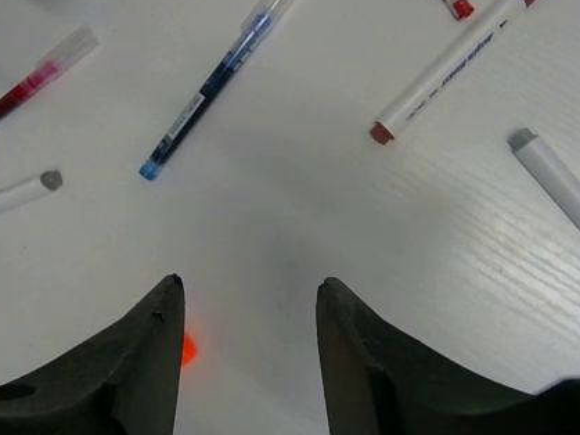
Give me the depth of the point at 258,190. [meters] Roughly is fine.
0.29 m
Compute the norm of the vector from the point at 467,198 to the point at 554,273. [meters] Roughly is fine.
0.05 m
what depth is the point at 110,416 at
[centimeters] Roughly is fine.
7 cm
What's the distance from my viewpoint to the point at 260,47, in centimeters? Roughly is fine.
29 cm
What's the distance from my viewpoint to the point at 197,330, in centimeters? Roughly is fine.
30 cm
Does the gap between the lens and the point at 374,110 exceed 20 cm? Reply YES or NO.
YES
